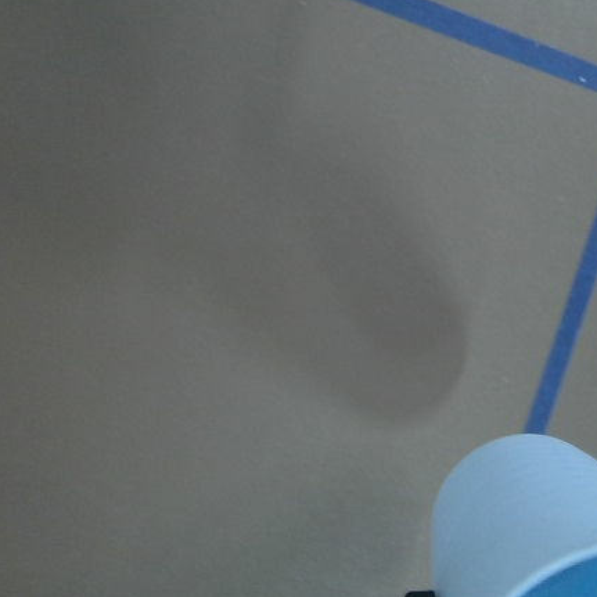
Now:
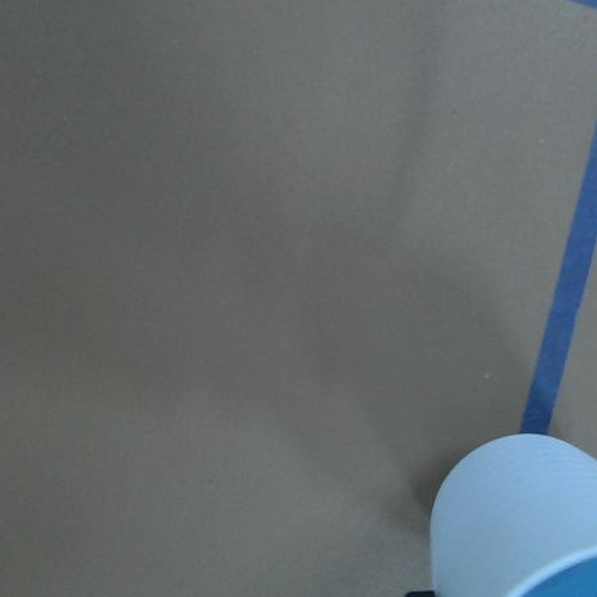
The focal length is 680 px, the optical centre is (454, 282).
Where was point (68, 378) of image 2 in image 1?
[180, 367]
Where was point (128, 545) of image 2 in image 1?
[216, 500]
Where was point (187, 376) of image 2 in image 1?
[273, 369]
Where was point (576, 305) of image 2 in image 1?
[577, 327]
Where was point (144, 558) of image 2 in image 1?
[229, 511]
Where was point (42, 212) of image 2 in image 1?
[168, 234]
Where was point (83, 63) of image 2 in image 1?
[210, 117]
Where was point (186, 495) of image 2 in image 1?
[265, 463]
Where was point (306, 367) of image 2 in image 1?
[367, 367]
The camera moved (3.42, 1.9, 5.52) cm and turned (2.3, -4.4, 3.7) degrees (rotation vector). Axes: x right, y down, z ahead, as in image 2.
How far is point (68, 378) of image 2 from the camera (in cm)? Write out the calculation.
Match in image 1: (180, 367)
Lens distortion: small
Corrected for the turn = (180, 367) rotated by (-2.3, 4.4, -3.7) degrees = (244, 408)
Parallax in x = 244 - 68 = 176 px
Pixels from centre = 244 - 454 = -210 px
Depth = (focal length × move right - pixels from centre × move ahead) / parallax = (680 × 3.42 - (-210) × 5.52) / 176 = (2325.6 - (-1159.2)) / 176 = 3484.8 / 176 = 19.8 cm
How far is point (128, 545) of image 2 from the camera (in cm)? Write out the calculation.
Match in image 1: (216, 500)
Lens distortion: small
Corrected for the turn = (216, 500) rotated by (-2.3, 4.4, -3.7) degrees = (285, 538)
Parallax in x = 285 - 128 = 157 px
Pixels from centre = 285 - 454 = -169 px
Depth = (focal length × move right - pixels from centre × move ahead) / parallax = (680 × 3.42 - (-169) × 5.52) / 157 = (2325.6 - (-932.88)) / 157 = 3258.48 / 157 = 20.8 cm
